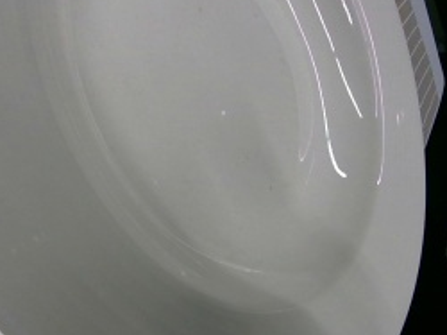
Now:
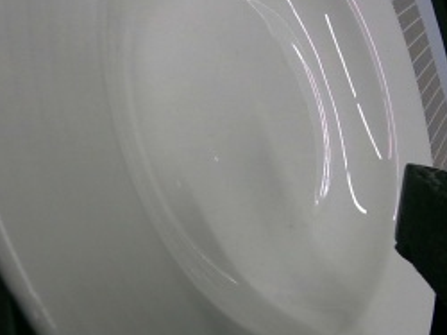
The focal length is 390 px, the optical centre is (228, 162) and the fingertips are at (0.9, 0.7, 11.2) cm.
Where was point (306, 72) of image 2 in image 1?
[281, 20]
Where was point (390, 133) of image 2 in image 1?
[376, 89]
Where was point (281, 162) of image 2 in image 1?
[261, 121]
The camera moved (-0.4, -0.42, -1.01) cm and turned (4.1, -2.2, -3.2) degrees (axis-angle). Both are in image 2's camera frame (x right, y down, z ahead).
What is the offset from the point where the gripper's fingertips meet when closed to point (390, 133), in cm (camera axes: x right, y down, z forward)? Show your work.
Match in image 1: (376, 89)
Lens distortion: small
Without the rotation = (376, 89) rotated by (-4.1, 2.2, 3.2) degrees = (395, 125)
Parallax in y = 125 - 133 = -8 px, too small to triangulate
Estimated depth ≈ 18.9 cm
Right of the camera = (x - centre x) × depth / focal length = (390 - 228) × 18.9 / 390 = 7.9 cm
Down from the camera = (y - centre y) × depth / focal length = (133 - 162) × 18.9 / 390 = -1.4 cm
From the fingertips = (right, down, depth) - fingertips = (7.9, -1.4, 18.9) - (0.9, 0.7, 11.2) = (7.0, -2.1, 7.7) cm
Between the fingers? no
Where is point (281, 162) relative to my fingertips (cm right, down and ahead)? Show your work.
Match in image 1: (261, 121)
Lens distortion: small
Without the rotation = (261, 121) rotated by (-4.1, 2.2, 3.2) degrees = (277, 151)
Parallax in y = 151 - 162 = -11 px
Pixels from centre = 151 - 162 = -11 px
Depth = (focal length × move down - pixels from centre × move ahead) / parallax = (390 × (-0.42) - (-11) × (-1.01)) / (-11) = (-163.8 - 11.11) / (-11) = -174.91 / (-11) = 15.9 cm
Right of the camera = (x - centre x) × depth / focal length = (281 - 228) × 15.9 / 390 = 2.2 cm
Down from the camera = (y - centre y) × depth / focal length = (162 - 162) × 15.9 / 390 = 0.0 cm
From the fingertips = (right, down, depth) - fingertips = (2.2, 0.0, 15.9) - (0.9, 0.7, 11.2) = (1.3, -0.7, 4.7) cm
Between the fingers? no
